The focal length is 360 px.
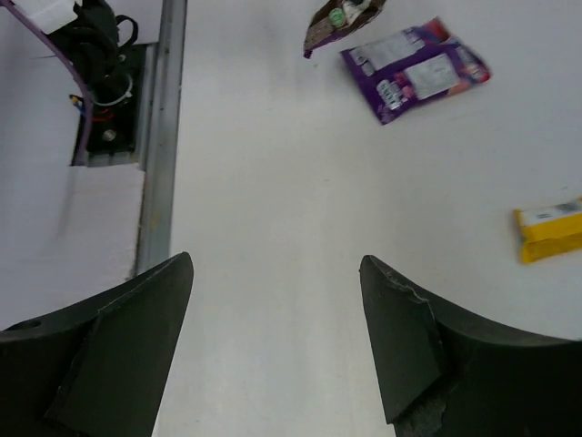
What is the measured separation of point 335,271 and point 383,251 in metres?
0.063

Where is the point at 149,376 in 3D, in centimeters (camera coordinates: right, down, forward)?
(-4.2, 4.6, 10.6)

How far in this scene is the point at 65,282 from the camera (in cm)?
43.5

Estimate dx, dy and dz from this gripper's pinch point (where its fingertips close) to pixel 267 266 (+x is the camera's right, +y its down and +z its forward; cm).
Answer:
(-2.2, 3.4, 27.7)

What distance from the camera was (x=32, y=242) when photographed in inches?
18.17

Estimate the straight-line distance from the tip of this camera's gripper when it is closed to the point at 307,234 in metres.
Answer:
0.290

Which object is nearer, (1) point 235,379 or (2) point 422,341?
(2) point 422,341

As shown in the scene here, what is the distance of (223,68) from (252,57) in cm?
4.9

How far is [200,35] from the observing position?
1.924 feet

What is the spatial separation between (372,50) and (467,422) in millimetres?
537

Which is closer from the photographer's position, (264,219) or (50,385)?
(50,385)

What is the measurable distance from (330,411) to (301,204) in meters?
0.237

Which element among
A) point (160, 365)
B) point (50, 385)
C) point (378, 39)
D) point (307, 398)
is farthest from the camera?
point (378, 39)

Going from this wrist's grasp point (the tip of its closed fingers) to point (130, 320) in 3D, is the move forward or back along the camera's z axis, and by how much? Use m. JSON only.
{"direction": "back", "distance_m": 0.057}

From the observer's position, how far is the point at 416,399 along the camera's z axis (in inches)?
3.38

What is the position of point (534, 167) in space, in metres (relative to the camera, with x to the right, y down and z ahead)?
(0.311, -0.072, 0.451)

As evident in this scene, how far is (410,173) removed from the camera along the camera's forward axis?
46.1cm

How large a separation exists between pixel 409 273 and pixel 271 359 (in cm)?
18.4

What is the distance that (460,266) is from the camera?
410 mm

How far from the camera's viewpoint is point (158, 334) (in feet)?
0.369

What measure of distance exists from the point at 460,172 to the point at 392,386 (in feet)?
1.356

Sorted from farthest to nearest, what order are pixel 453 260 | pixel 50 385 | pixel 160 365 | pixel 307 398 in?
pixel 453 260
pixel 307 398
pixel 160 365
pixel 50 385

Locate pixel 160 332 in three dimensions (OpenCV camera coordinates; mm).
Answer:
(-42, 35, 113)

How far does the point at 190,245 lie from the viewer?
0.443 metres

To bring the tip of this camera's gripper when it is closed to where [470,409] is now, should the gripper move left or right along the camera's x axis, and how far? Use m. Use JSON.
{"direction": "right", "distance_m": 0.039}

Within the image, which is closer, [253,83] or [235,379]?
[235,379]

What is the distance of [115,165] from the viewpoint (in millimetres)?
498
